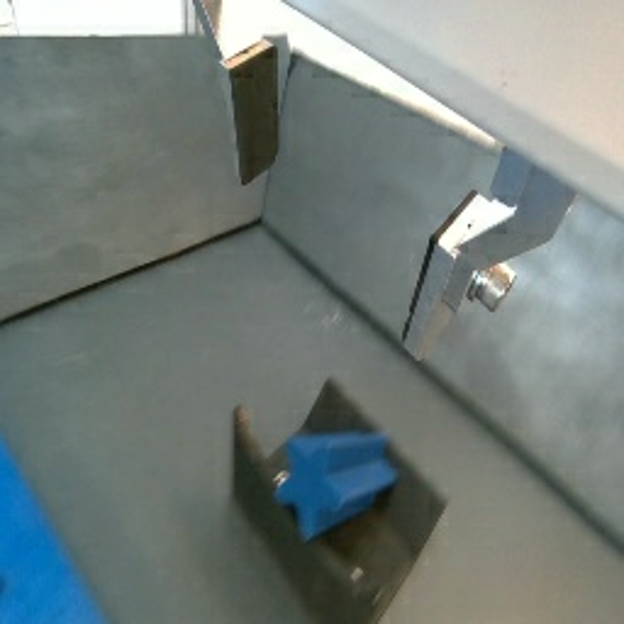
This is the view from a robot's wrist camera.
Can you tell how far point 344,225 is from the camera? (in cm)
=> 49.0 cm
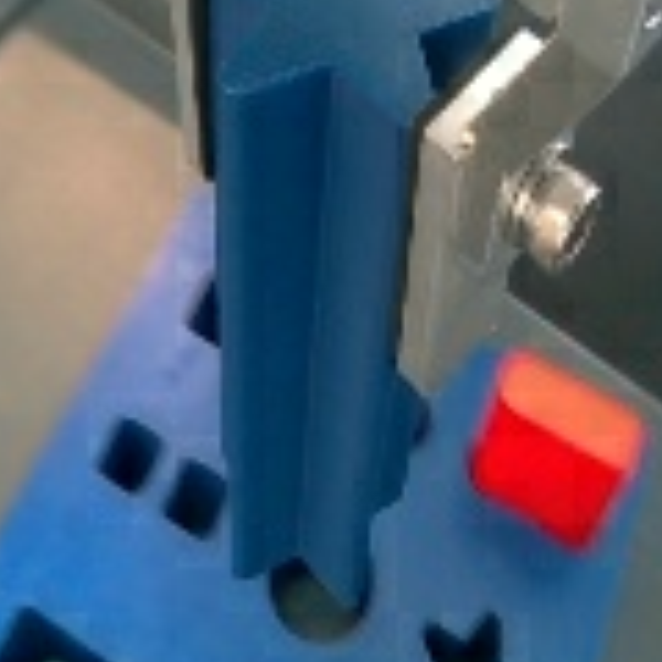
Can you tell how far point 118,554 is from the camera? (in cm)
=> 33.8 cm
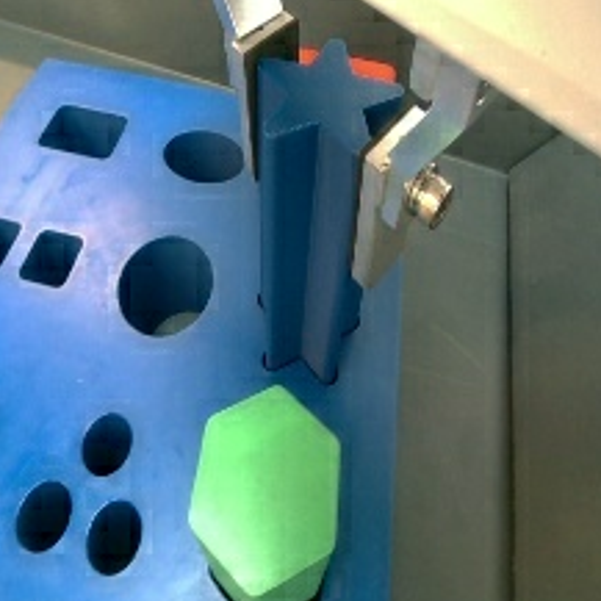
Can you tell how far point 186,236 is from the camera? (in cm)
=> 21.4 cm
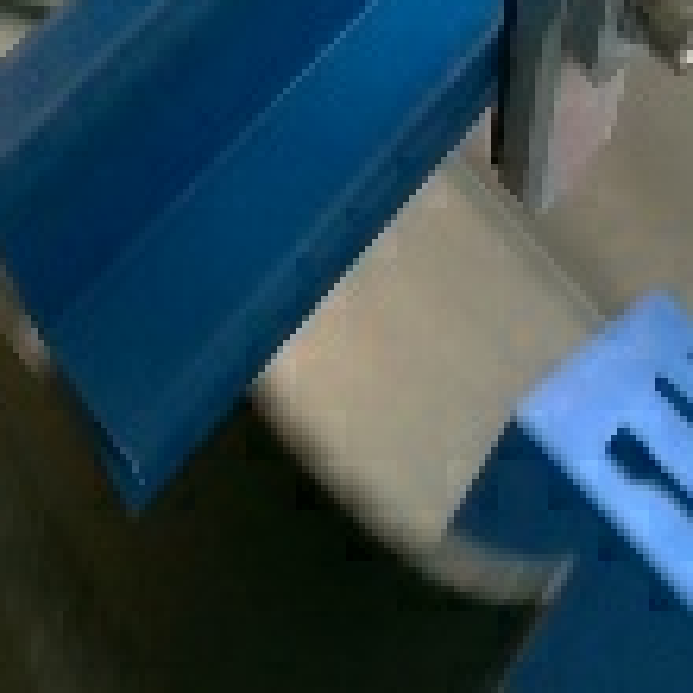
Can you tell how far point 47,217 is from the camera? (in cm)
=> 10.2 cm
